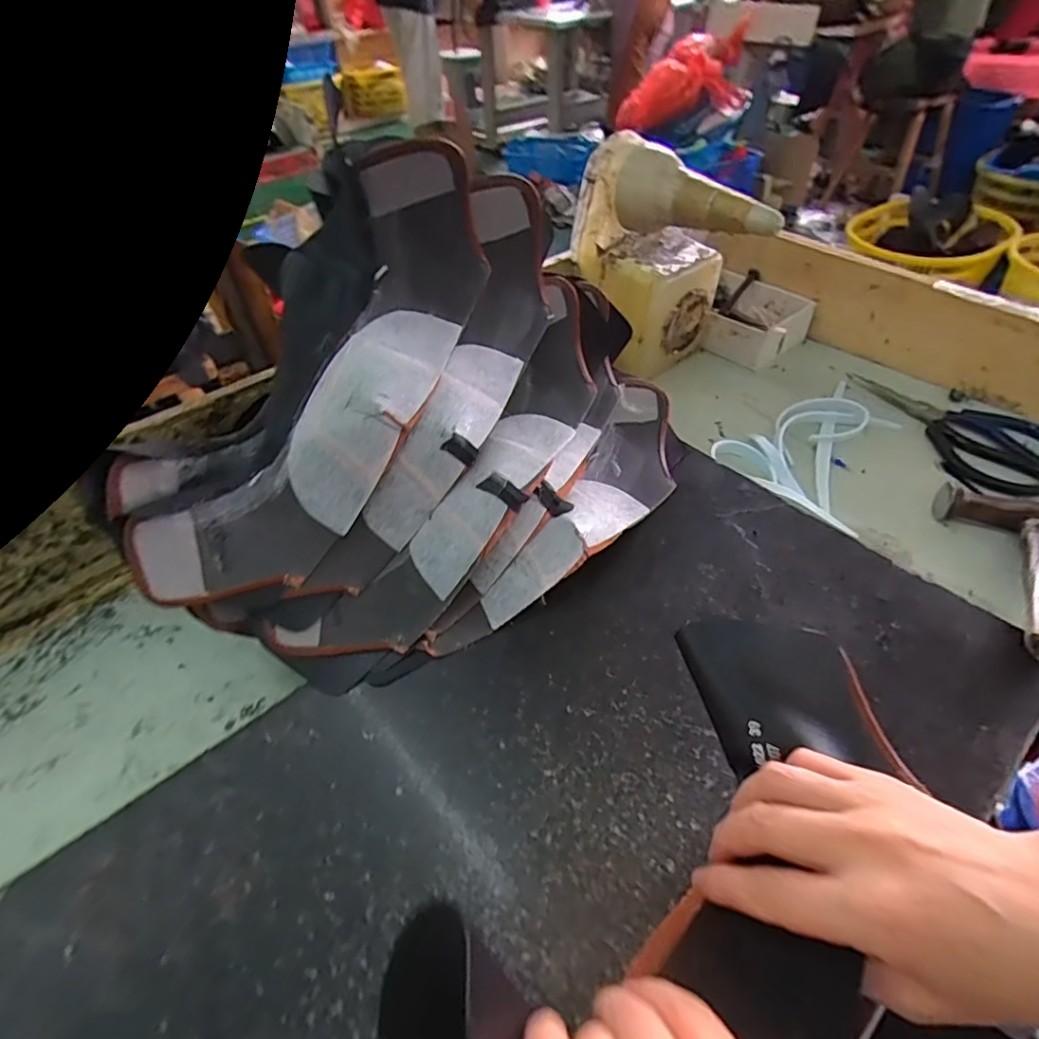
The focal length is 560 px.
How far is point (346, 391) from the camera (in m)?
0.300
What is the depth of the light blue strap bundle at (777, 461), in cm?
50.2
